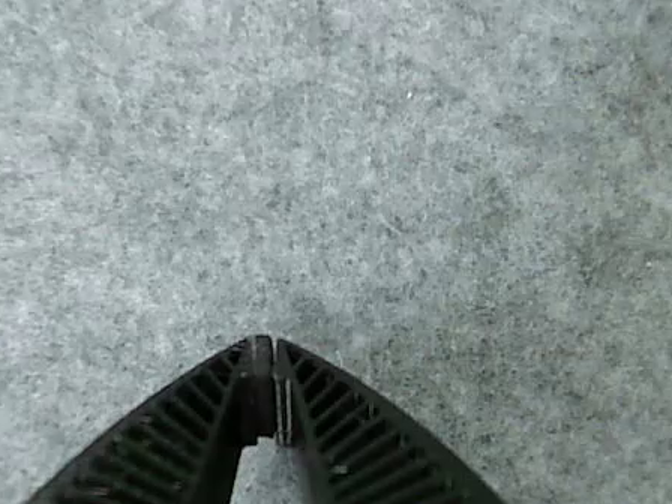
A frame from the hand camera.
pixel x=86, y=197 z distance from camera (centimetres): 17
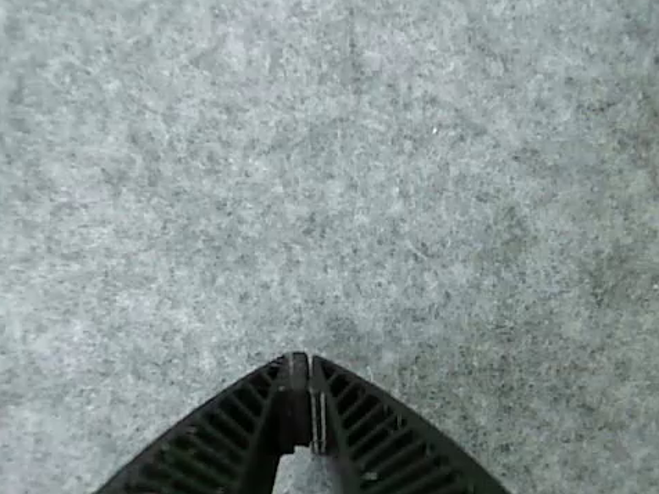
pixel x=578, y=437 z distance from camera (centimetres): 16
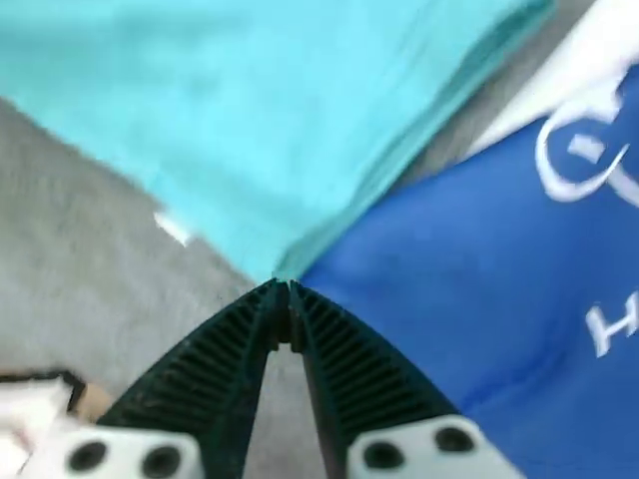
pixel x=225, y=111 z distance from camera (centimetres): 18
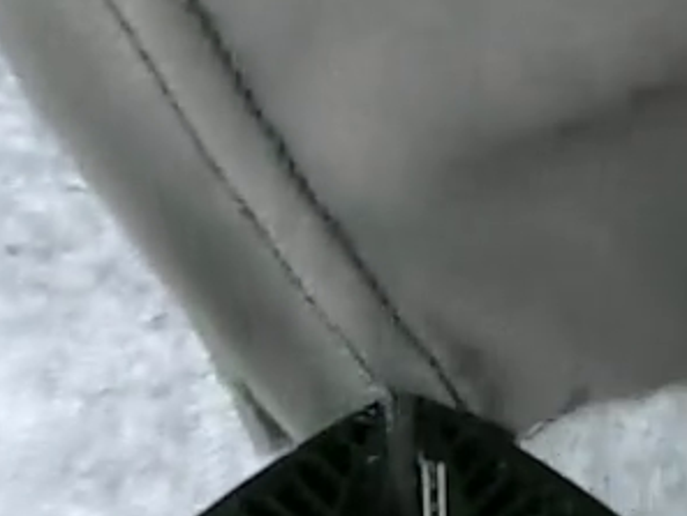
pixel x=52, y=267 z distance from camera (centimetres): 13
